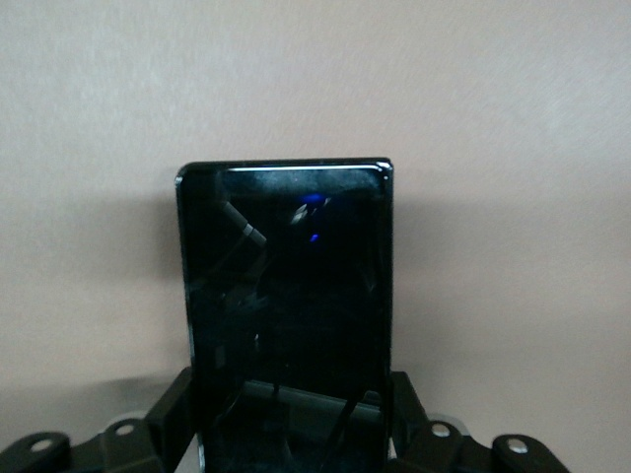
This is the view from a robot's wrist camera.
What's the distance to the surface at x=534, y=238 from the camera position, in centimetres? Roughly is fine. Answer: 16 cm
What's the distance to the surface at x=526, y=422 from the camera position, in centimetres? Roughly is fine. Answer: 18 cm
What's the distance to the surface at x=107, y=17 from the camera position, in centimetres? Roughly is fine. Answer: 12 cm
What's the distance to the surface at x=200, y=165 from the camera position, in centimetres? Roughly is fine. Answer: 12 cm
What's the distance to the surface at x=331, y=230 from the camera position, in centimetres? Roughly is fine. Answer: 12 cm
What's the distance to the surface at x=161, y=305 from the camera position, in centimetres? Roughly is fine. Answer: 14 cm
